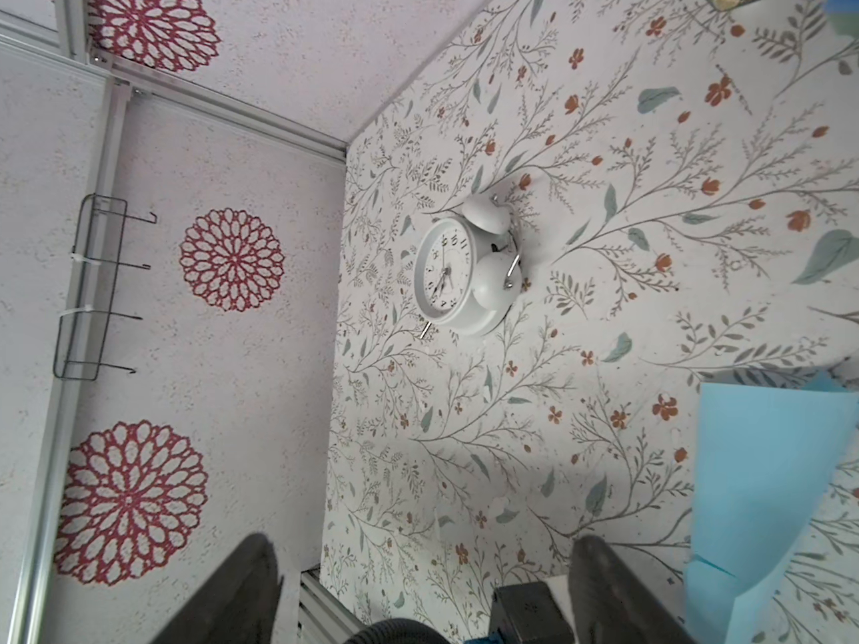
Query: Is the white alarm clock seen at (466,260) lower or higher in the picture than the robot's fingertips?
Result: higher
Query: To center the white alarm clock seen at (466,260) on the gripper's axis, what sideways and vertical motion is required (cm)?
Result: right by 4.3 centimetres, down by 6.9 centimetres
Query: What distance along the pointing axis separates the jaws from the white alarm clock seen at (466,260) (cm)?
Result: 34.2 centimetres
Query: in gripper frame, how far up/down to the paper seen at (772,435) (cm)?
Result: down by 7.4 centimetres
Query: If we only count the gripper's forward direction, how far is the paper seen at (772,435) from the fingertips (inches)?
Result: 4.6 inches
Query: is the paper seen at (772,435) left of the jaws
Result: nope
